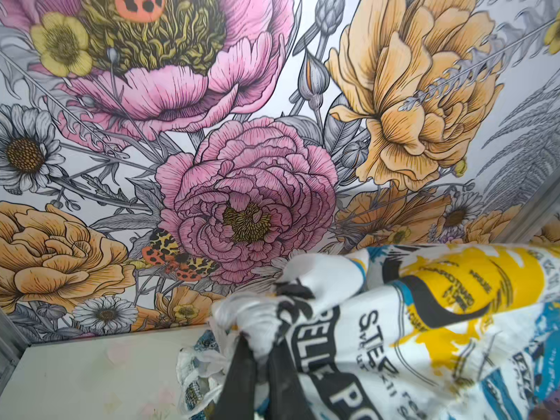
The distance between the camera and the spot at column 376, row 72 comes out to 36.1cm.
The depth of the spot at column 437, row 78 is 39.2cm.
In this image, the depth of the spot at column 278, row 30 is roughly 29.7cm.
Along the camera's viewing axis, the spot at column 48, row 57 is 24.8cm out.
